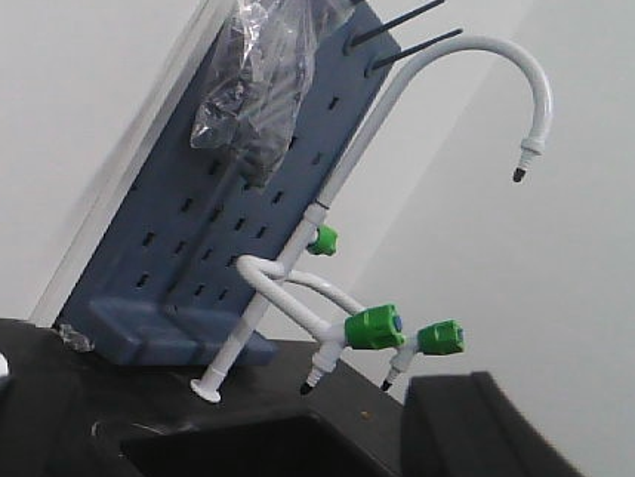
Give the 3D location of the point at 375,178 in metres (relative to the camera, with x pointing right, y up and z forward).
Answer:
(0.104, 0.109, 1.343)

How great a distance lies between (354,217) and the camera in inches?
53.48

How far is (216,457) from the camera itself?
815 mm

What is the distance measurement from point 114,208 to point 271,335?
0.629 m

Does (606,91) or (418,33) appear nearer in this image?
(418,33)

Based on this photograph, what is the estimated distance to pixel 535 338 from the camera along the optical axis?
1371 millimetres

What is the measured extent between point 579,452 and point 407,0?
0.822 m

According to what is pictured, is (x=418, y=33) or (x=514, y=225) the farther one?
(x=514, y=225)

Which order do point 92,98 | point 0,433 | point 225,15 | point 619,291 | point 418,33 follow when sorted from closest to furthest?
point 0,433 < point 92,98 < point 225,15 < point 418,33 < point 619,291

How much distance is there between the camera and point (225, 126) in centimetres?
75.1

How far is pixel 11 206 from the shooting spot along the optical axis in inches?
27.28

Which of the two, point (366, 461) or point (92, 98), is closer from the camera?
point (92, 98)

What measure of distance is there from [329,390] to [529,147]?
0.635 metres

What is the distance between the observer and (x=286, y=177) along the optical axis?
3.384ft

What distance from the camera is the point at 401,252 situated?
4.868ft

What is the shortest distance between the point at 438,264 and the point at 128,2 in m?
0.918

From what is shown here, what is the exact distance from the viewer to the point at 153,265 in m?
0.887

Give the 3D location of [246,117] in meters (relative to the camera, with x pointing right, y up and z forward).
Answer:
(-0.075, 0.128, 0.770)

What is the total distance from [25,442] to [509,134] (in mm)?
1410

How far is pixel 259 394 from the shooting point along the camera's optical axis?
1027 mm

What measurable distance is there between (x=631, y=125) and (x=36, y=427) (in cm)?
139.4

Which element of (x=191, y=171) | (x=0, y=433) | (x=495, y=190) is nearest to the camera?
(x=0, y=433)

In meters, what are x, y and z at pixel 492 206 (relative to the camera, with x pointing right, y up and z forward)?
(0.328, 0.060, 1.426)
